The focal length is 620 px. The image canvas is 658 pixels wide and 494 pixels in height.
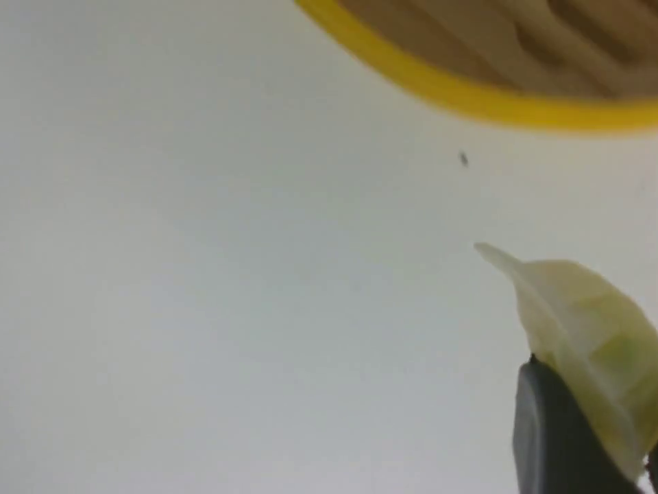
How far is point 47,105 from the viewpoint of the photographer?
0.870 ft

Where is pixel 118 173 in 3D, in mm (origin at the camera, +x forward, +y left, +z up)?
(264, 87, 30)

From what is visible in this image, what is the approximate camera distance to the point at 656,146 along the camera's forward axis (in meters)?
0.217

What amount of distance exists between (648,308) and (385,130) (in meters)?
0.120

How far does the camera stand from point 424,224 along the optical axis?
0.790 feet

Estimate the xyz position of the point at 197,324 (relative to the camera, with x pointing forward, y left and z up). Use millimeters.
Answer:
(270, 57, -33)

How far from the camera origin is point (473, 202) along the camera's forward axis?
0.771 feet

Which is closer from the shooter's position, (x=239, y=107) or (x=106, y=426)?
(x=239, y=107)

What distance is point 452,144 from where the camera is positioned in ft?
0.763

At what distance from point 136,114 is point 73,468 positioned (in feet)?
0.548

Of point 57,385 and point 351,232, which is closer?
point 351,232

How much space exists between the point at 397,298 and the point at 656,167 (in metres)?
0.107

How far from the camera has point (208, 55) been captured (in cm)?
24.6

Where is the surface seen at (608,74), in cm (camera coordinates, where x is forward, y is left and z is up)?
(18.7, -8.5, 5.3)

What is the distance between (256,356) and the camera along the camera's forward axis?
0.267 meters

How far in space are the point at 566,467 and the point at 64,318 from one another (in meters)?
0.251

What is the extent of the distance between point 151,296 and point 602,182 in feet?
0.618

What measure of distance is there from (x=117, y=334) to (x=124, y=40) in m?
0.123

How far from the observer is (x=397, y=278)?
0.247 m

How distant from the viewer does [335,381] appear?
0.262m

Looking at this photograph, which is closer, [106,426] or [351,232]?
[351,232]
